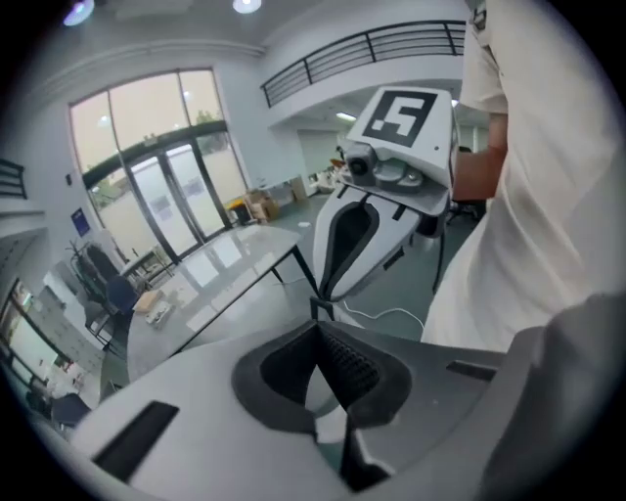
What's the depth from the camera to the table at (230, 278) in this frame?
0.69 m.
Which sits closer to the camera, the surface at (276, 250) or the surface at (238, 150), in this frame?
The surface at (276, 250).
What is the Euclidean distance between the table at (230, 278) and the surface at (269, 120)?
4.94 m.
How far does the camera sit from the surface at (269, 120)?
3.50 m.
